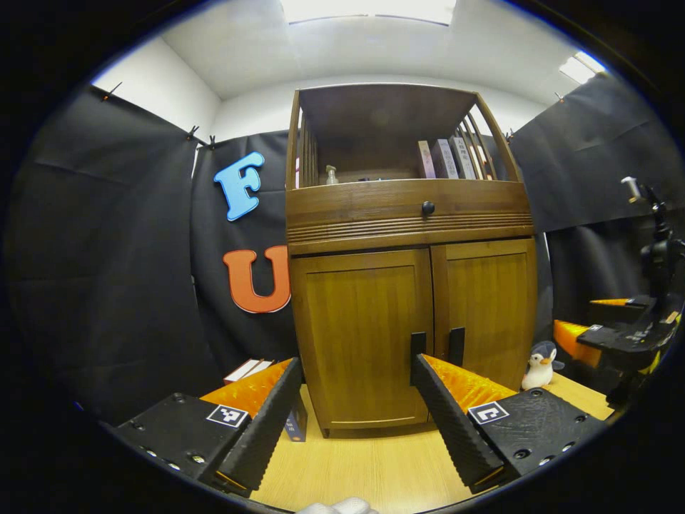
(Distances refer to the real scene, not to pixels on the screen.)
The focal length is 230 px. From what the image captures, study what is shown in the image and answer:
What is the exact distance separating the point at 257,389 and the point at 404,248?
0.367 metres

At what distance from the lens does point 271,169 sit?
92.2 centimetres

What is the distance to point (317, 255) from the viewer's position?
0.423 m

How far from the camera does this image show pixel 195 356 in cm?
72.4

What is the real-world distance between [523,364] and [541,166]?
3.613 feet

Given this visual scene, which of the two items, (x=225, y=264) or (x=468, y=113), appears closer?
(x=468, y=113)

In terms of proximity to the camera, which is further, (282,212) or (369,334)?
(282,212)

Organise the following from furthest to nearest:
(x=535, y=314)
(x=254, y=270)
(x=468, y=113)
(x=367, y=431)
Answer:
(x=254, y=270)
(x=468, y=113)
(x=367, y=431)
(x=535, y=314)

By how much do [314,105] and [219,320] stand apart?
1014mm

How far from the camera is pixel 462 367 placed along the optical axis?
393mm

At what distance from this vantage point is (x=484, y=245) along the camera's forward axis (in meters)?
0.396

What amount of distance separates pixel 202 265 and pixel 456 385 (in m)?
1.030

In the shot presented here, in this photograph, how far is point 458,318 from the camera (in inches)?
15.74

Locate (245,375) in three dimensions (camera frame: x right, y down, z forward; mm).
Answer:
(-250, 330, 461)

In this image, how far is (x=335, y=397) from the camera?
0.420 m

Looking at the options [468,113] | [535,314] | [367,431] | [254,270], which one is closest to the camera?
[535,314]

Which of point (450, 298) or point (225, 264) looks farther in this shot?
point (225, 264)

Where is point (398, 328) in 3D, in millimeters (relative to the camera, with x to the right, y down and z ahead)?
(106, 157, 409)

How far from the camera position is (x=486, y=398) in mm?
72

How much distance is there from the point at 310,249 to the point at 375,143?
2.077 feet

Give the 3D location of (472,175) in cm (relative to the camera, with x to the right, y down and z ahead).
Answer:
(41.4, -30.2, 61.0)

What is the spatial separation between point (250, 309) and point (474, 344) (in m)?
0.823

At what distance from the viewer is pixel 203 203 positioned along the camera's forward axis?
2.916 ft
